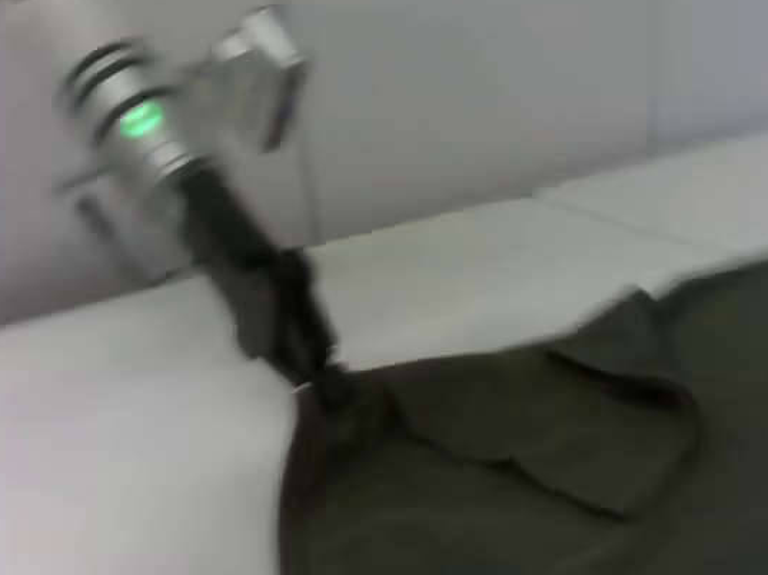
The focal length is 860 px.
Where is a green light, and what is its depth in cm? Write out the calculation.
Location: (148, 116)
Endpoints: (120, 130), (162, 109)
Size in pixels = sqrt((162 - 120)^2 + (130 - 109)^2) = 47 px
True size ≈ 2.4 cm
Distance from the camera = focal length * true size / size in pixels = 860 * 2.4 / 47 = 43.9 cm
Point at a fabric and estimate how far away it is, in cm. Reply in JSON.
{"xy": [640, 455], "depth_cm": 40.9}
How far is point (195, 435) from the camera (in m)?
0.48
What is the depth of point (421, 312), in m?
0.60
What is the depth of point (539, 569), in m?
0.34
